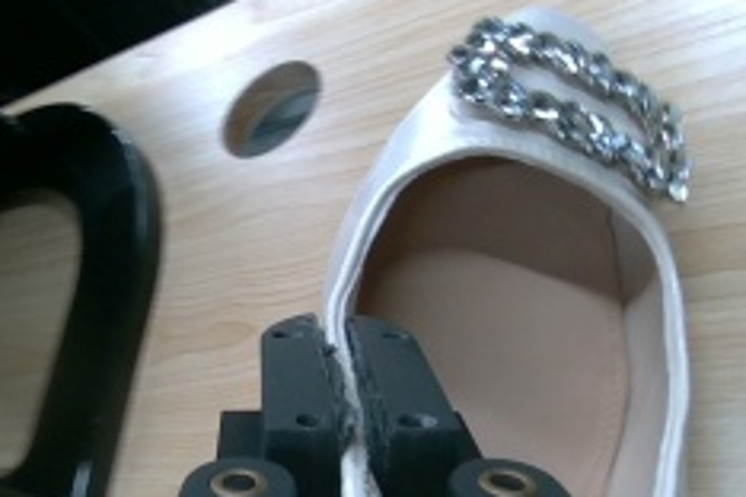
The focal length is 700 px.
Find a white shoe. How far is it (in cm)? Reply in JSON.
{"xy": [505, 250], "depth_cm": 16.7}
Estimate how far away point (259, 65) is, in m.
0.31
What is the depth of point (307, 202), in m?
0.26
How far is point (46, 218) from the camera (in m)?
0.36
